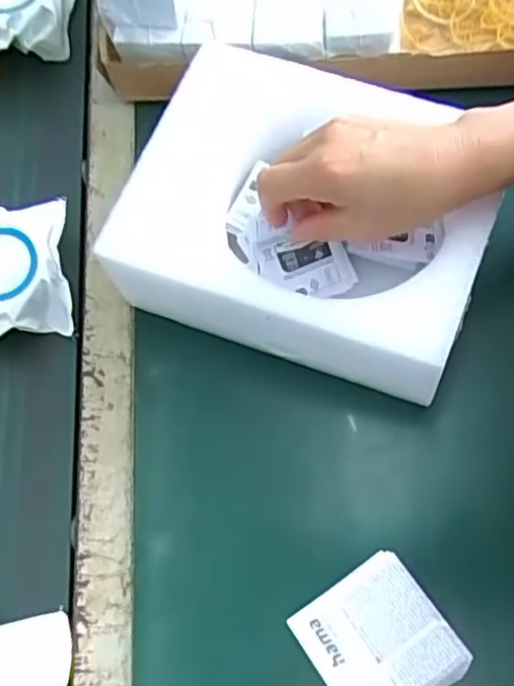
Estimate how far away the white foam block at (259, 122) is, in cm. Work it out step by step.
Endpoints: (137, 160), (477, 276)
Actual size ≈ 24.9 cm
Size in pixels = √((477 − 137)² + (276 − 160)²) = 359 px
Focal length ≈ 640 px
Distance = focal length × actual size / size in pixels = 640 × 24.9 / 359 = 44.4 cm
